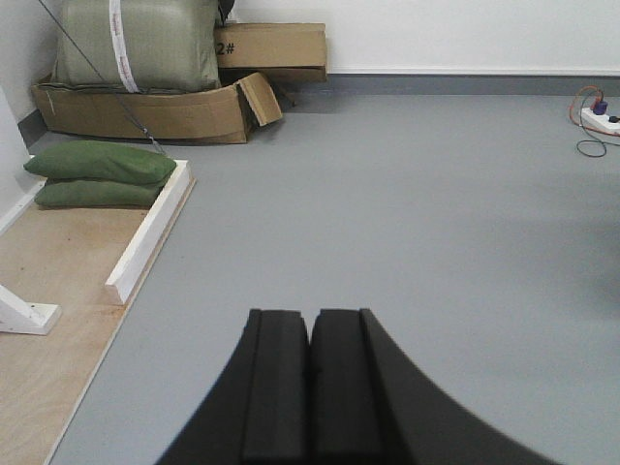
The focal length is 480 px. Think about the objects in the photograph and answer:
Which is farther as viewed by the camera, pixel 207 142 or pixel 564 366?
pixel 207 142

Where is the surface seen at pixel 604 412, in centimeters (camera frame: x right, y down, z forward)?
(65.2, 42.9, 106.0)

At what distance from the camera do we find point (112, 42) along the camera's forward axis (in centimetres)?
185.8

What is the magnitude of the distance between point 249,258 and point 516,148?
1245 mm

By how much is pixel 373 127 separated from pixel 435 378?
133.9 cm

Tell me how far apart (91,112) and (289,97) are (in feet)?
3.033

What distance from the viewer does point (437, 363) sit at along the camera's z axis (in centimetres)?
117.2

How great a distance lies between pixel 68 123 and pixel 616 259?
218.3 centimetres

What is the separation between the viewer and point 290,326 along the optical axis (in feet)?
0.409

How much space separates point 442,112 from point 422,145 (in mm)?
357

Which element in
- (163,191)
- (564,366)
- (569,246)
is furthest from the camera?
(163,191)

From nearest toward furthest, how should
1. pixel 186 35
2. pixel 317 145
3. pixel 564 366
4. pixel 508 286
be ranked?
pixel 564 366, pixel 508 286, pixel 186 35, pixel 317 145

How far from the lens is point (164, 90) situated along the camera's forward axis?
194.2 centimetres

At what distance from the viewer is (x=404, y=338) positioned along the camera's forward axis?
1227 millimetres

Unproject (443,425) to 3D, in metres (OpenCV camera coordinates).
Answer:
(0.023, 0.036, 0.084)

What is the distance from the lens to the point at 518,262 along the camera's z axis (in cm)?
145.5

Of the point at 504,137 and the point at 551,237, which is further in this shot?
the point at 504,137

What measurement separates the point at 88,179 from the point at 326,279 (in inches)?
36.20

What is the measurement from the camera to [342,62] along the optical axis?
2444 millimetres

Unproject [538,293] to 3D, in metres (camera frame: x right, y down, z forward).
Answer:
(0.641, 0.211, 1.351)

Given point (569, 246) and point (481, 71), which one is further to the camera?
point (481, 71)

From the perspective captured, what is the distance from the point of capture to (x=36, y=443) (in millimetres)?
1022

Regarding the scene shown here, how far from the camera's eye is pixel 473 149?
2021 millimetres
